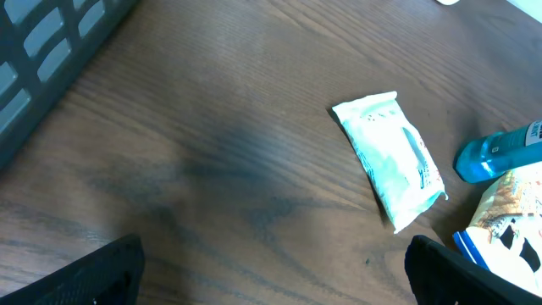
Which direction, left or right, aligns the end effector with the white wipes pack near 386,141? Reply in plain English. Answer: I'd say right.
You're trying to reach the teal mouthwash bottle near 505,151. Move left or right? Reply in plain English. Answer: Going by the photo, right.
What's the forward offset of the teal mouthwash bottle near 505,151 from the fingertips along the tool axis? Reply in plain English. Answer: 18 cm or so.
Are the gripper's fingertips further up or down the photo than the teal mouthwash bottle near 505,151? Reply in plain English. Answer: The gripper's fingertips are further down in the photo.
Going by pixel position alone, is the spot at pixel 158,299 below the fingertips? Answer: Yes.
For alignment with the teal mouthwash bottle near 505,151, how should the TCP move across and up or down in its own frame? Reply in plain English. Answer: It's 24 cm right and 5 cm down in the gripper's frame.
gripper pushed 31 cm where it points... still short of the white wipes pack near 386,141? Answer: no
